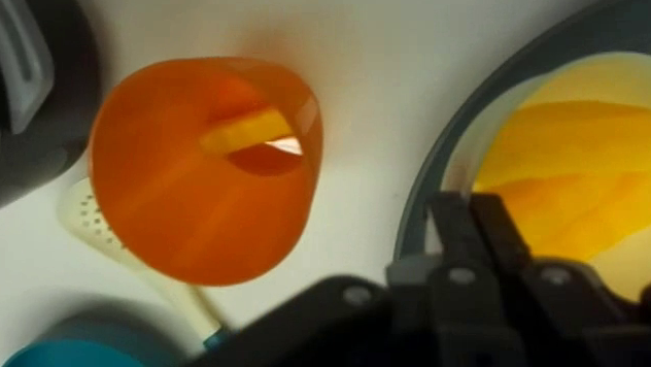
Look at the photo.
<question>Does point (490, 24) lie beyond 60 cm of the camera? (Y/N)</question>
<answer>N</answer>
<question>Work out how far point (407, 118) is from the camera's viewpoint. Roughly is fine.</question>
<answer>31 cm.</answer>
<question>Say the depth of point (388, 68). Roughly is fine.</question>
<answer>About 31 cm from the camera.</answer>
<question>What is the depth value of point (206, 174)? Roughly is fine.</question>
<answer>Maybe 31 cm.</answer>
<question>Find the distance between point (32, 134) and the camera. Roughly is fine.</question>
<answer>27 cm or so.</answer>
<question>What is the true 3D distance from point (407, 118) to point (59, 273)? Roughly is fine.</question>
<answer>Around 19 cm.</answer>
